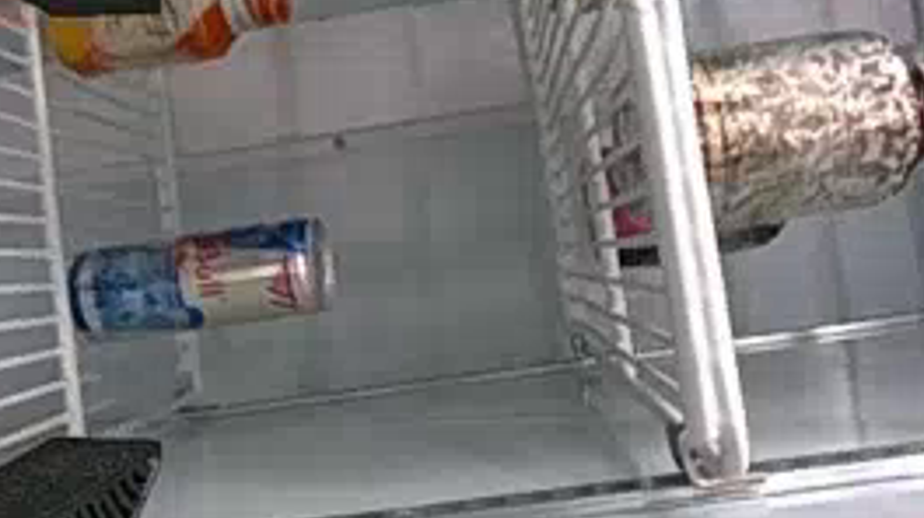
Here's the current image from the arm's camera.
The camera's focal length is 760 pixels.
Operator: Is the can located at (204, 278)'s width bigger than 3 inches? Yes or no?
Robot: no
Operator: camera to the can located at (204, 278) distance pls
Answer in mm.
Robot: 390
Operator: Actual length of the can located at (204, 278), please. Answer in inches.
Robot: 5
